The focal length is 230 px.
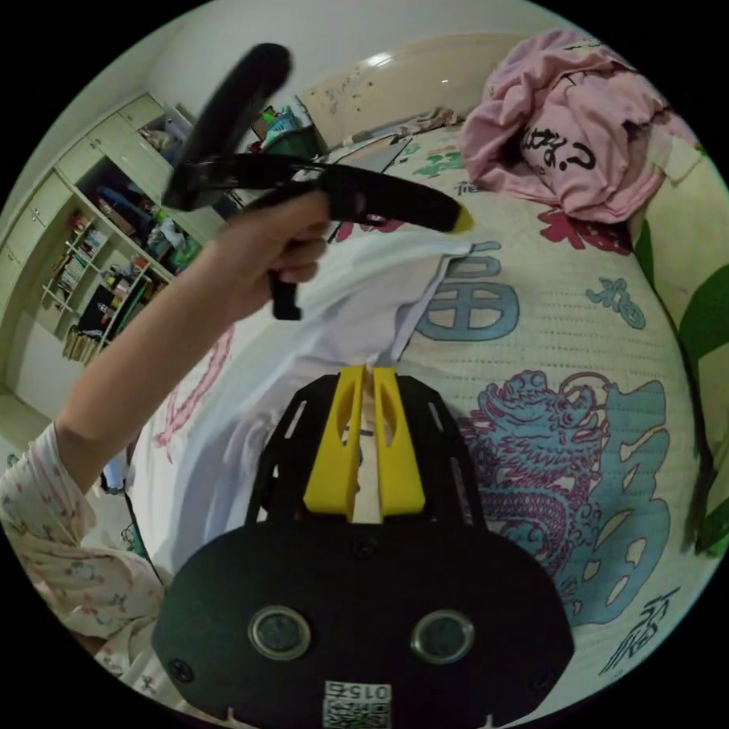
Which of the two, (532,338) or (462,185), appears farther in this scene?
(462,185)

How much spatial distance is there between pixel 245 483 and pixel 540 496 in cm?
39.7

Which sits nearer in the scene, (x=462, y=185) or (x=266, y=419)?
(x=266, y=419)

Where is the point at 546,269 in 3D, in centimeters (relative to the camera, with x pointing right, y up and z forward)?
(26.9, 14.5, 25.3)

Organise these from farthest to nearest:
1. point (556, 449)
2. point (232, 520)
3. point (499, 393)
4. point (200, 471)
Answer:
point (200, 471)
point (232, 520)
point (499, 393)
point (556, 449)

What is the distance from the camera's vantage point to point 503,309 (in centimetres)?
25.7

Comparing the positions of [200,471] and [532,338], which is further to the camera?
[200,471]

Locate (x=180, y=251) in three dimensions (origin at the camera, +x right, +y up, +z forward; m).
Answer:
(-3.028, 1.887, 2.727)

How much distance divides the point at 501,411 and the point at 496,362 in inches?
2.22

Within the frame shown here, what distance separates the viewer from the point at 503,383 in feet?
0.709

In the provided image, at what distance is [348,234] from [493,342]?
48.6 centimetres

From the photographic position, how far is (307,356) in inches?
14.35

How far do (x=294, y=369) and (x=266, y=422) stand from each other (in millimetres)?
99

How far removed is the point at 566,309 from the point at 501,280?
4.03 inches

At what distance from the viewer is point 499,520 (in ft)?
0.510

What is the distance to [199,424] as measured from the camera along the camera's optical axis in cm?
44.1

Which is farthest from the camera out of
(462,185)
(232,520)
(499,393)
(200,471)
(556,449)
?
(462,185)

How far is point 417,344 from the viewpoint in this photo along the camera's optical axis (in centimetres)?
29.0

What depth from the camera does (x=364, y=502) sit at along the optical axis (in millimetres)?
225

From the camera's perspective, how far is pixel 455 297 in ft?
0.979

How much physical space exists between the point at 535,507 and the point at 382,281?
37.9 cm

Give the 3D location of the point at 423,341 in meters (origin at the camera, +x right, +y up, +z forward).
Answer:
(0.076, 0.031, 0.288)

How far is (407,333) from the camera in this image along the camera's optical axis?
303 mm
